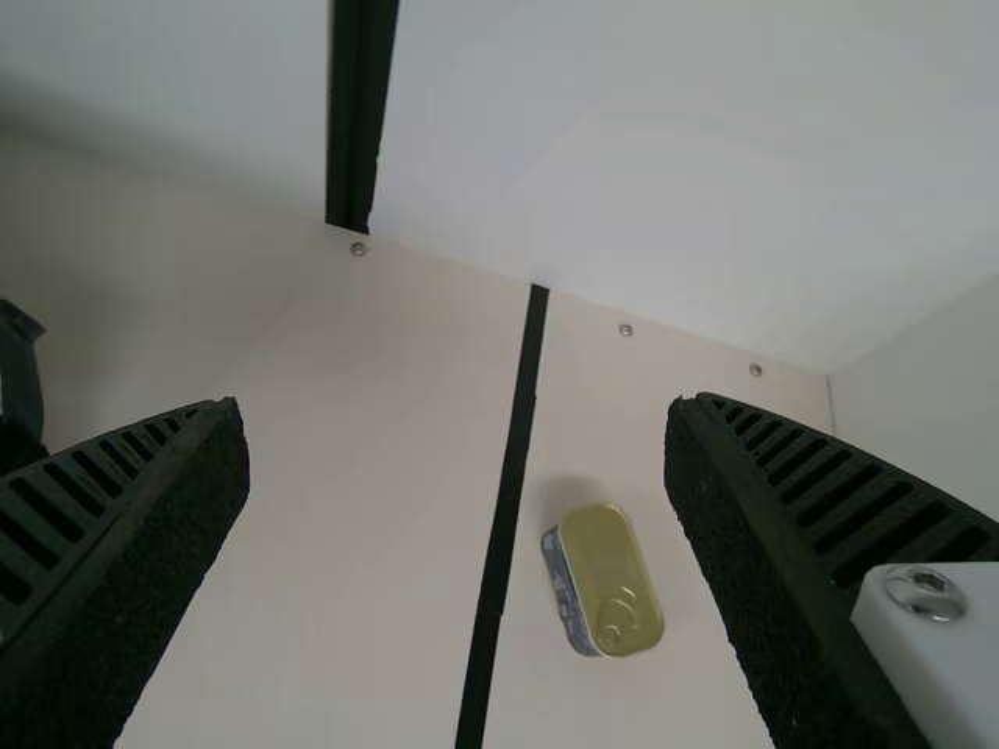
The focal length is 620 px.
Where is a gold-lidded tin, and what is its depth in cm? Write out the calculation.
Position in the image: (612, 576)
Endpoints: (573, 508), (626, 655)
Span in pixels = √((626 - 573)² + (655 - 508)²) = 156 px
Actual span ≈ 10.0 cm
Depth = focal length · actual span / span in pixels = 620 · 10.0 / 156 = 39.7 cm
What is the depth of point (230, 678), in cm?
37.2
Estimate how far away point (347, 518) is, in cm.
43.5
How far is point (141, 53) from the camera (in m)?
0.424
